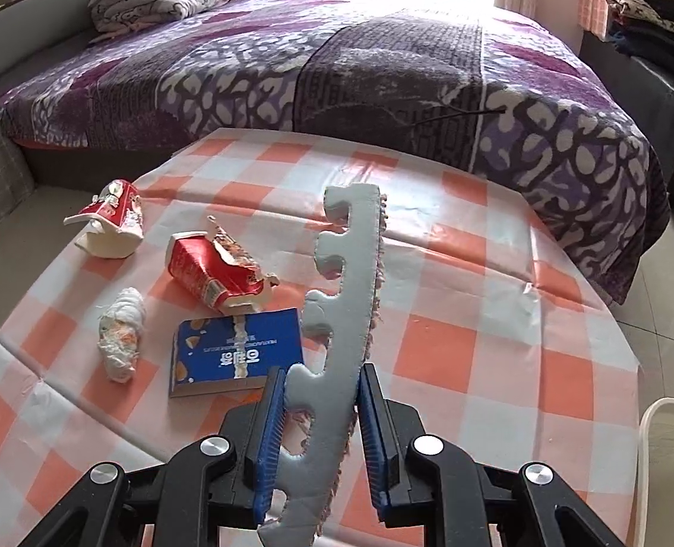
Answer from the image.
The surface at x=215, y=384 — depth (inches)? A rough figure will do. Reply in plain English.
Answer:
From where the picture was taken, the surface at x=215, y=384 is about 9 in away.
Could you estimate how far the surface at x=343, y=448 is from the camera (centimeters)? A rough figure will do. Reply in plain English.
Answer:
From the lens, the surface at x=343, y=448 is about 11 cm away.
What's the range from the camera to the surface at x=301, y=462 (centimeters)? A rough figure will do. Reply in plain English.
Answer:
The distance between the lens and the surface at x=301, y=462 is 10 cm.
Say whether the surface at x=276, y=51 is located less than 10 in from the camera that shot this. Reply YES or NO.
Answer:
NO
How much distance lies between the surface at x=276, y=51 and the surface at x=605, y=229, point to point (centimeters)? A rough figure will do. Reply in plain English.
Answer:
In the real scene, the surface at x=276, y=51 and the surface at x=605, y=229 are separated by 57 cm, point to point.
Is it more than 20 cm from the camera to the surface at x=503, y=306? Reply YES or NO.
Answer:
YES
